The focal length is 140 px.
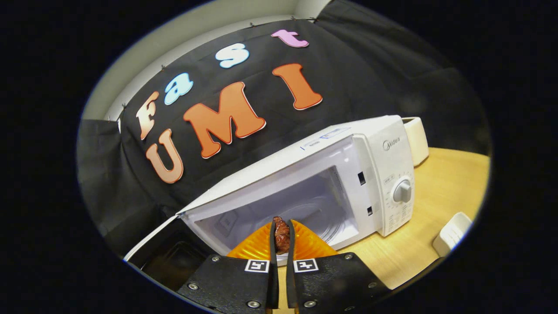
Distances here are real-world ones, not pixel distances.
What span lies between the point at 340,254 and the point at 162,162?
2.673 feet

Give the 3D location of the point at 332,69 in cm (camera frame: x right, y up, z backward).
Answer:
(28.8, 56.8, -55.8)

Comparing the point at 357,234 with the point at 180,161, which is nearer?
the point at 357,234

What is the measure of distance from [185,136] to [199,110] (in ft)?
0.53

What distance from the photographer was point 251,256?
0.07m

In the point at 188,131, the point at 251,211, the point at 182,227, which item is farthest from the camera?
the point at 188,131

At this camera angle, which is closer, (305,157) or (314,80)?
(305,157)

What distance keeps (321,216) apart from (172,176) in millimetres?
708

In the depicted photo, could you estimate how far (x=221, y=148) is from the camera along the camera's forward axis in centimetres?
60.5

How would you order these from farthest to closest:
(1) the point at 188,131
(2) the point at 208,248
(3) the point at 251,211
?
(1) the point at 188,131 > (3) the point at 251,211 > (2) the point at 208,248

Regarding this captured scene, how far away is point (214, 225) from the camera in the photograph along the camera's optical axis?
0.25 metres

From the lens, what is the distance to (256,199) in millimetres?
184

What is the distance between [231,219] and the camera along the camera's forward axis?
1.171ft

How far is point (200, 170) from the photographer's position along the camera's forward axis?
23.75 inches

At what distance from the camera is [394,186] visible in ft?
0.47

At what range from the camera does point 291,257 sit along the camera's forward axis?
7.0 centimetres

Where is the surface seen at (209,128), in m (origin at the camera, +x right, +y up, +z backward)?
(-0.338, 0.173, -0.584)

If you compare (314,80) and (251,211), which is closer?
(251,211)

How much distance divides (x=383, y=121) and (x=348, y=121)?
51.5 cm

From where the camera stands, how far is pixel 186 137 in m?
0.56

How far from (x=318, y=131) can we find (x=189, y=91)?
72.1 cm

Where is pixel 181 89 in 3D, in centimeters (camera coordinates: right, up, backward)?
(-55.4, 44.7, -51.7)

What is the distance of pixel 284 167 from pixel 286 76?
2.049 feet
